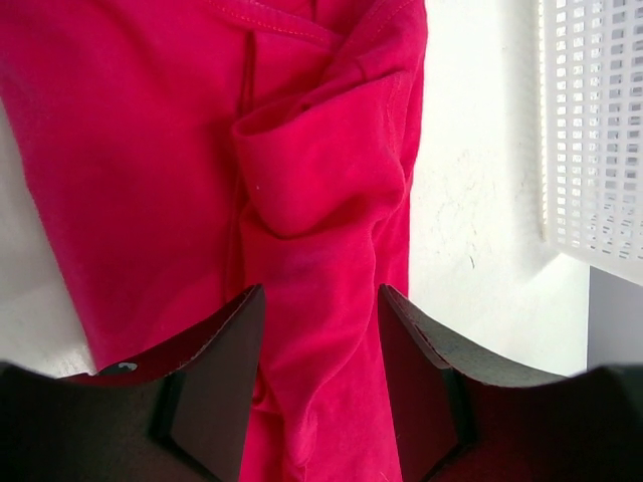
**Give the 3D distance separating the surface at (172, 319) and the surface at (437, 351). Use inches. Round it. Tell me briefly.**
The distance is about 4 inches.

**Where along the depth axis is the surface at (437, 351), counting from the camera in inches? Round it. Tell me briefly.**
That's 3 inches.

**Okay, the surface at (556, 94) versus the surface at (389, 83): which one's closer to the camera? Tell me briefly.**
The surface at (389, 83), I think.

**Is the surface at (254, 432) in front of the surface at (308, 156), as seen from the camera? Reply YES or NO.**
NO

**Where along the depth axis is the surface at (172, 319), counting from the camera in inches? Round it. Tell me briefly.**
Roughly 6 inches from the viewpoint.

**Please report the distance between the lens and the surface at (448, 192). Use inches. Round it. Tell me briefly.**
The camera is 11 inches from the surface at (448, 192).

